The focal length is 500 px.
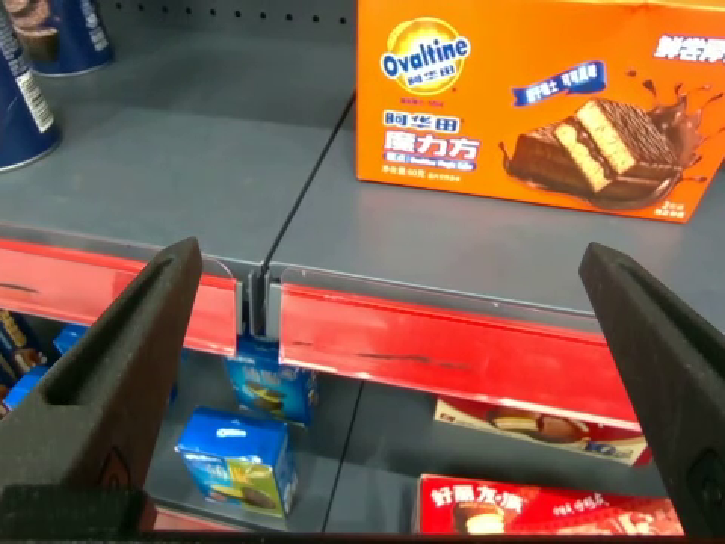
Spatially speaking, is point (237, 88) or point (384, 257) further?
point (237, 88)

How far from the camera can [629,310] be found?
101 mm

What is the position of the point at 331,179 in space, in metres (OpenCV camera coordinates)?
(-0.019, -0.057, 0.301)

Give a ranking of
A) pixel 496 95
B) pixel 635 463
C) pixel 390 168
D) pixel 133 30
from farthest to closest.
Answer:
1. pixel 635 463
2. pixel 133 30
3. pixel 390 168
4. pixel 496 95

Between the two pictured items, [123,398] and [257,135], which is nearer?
[123,398]

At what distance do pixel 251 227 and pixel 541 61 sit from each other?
16.6 centimetres

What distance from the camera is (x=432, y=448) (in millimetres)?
611

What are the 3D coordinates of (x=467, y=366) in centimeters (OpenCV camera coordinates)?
(5.0, 4.5, 23.5)

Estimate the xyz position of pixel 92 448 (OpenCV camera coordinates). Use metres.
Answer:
(-0.037, 0.024, 0.067)

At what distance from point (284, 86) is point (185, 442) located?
355 millimetres

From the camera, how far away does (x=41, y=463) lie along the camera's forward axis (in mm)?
62

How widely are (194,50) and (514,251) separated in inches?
13.84

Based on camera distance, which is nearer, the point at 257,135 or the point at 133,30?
the point at 257,135

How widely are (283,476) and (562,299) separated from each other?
398 millimetres

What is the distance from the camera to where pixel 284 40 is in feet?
1.515

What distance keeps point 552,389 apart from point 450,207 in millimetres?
111

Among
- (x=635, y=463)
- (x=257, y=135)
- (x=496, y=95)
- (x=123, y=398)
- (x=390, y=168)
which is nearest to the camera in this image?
(x=123, y=398)

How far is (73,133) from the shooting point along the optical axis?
0.335m

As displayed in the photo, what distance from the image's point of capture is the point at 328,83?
399 millimetres

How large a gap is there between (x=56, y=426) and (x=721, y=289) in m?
0.270

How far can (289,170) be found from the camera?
0.308m

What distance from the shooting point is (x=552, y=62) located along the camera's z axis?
0.759 feet

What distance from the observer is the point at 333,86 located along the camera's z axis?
1.294 ft
